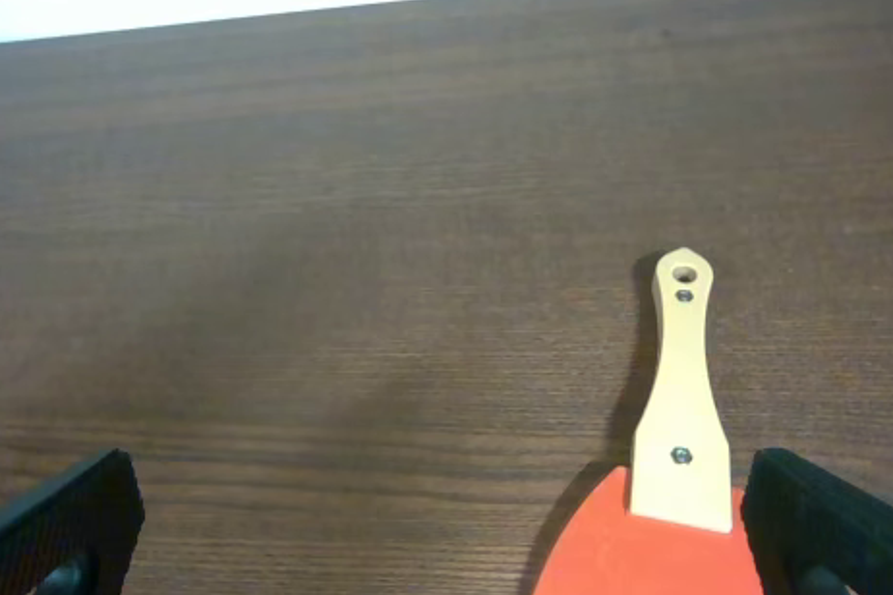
Operator: Advance the TCP 10 centimetres along its approach direction: would it remain short of the wooden-handled orange scraper at pixel (683, 412)? Yes or no?
Robot: yes
Operator: How far should you strafe to line up with the wooden-handled orange scraper at pixel (683, 412)? Answer in centimetres.
Robot: 9.7 centimetres right
